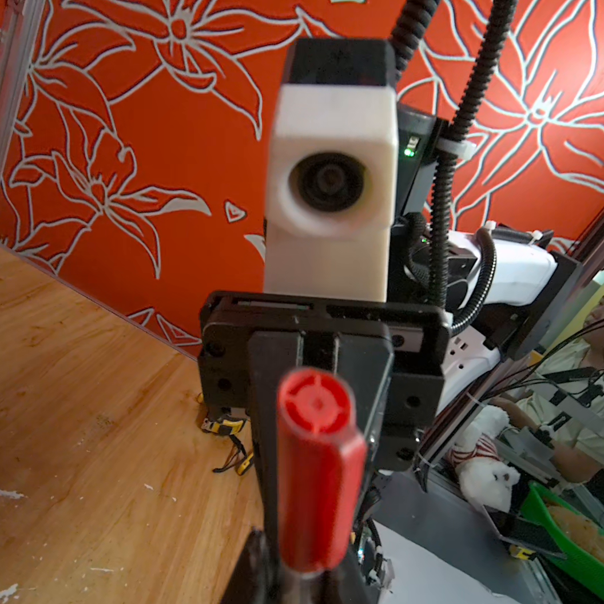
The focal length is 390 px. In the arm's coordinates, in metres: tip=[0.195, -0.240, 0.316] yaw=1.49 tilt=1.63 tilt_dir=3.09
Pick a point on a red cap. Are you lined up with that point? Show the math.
Red cap: pixel (320, 524)
Going straight down, the gripper lands: below the picture
Gap right in the picture ≈ -0.007 m
Gap up in the picture ≈ -0.017 m (measured in the arm's xy plane; from this camera angle, the point appears above the landing spot)
Picture right, in the arm's axes = (cos(yaw), sin(yaw)) = (cos(1.49), sin(1.49)) = (0.081, 0.997)
Picture up, in the arm's axes = (-sin(yaw), cos(yaw)) = (-0.997, 0.081)
Move = gap right × picture right + gap up × picture up = -0.007 × (0.081, 0.997) + (-0.017) × (-0.997, 0.081) = (0.016, -0.008) m
Target = tip + move = (0.195, -0.240) + (0.016, -0.008) = (0.211, -0.248) m
Distance to move = √(0.016² + (-0.008)²) = 0.018 m
Lined up (within 0.02 m)? 0.018 < 0.02, so yes
